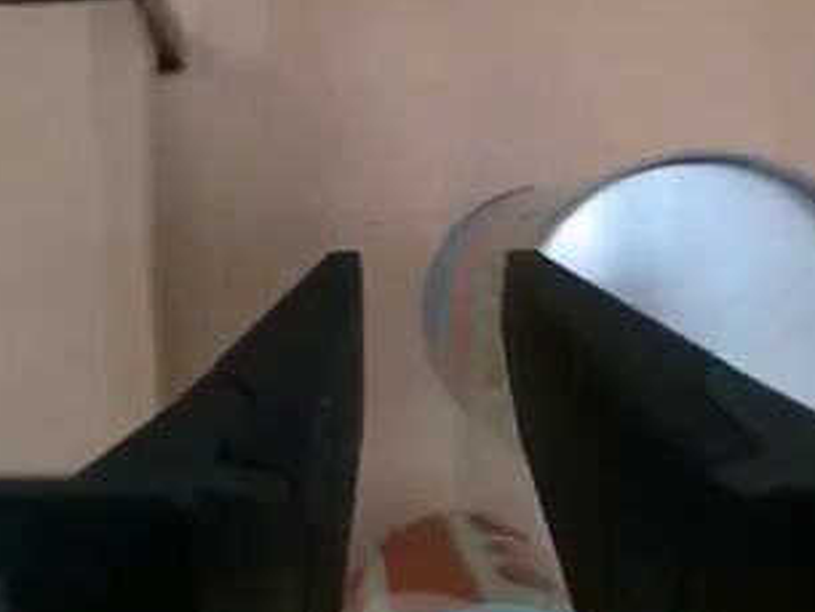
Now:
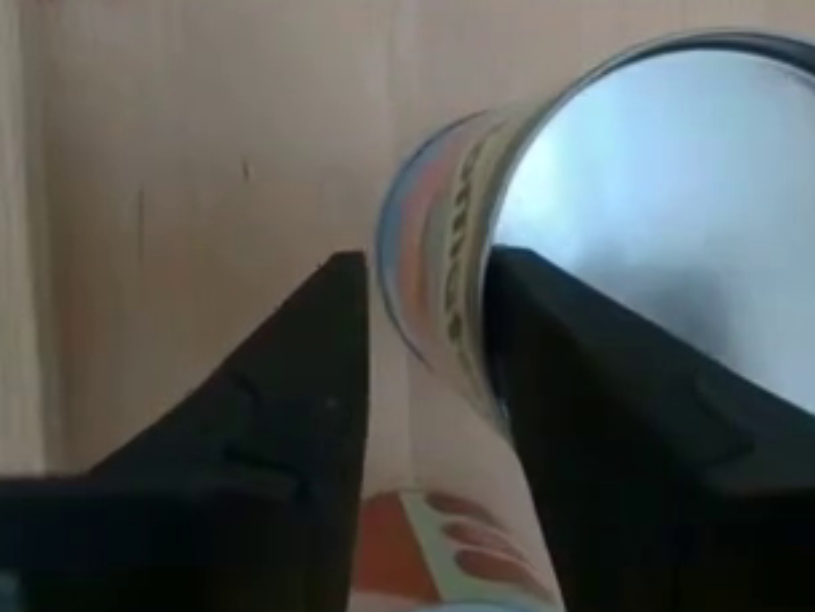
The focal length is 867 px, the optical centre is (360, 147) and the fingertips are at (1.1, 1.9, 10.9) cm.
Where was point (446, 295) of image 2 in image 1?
[490, 345]
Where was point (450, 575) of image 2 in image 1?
[492, 582]
